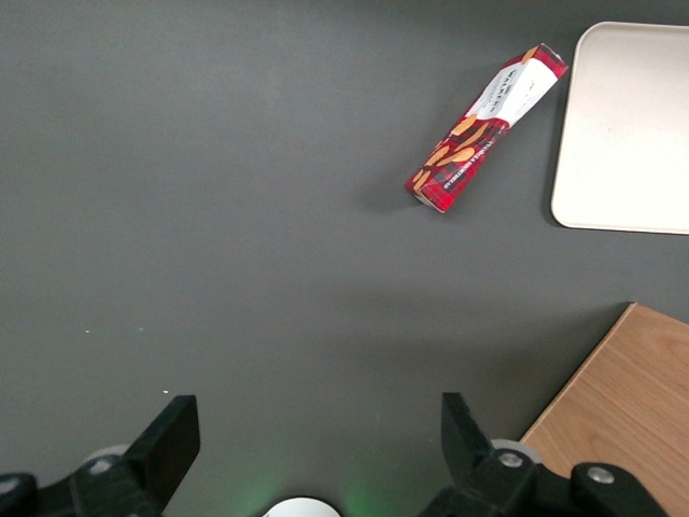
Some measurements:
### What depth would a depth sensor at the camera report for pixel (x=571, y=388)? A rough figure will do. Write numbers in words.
Six hundred nineteen millimetres

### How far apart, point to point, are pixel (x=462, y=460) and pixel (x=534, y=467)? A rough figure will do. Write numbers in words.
Twenty-three millimetres

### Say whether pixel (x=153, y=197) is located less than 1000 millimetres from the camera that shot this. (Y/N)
Y

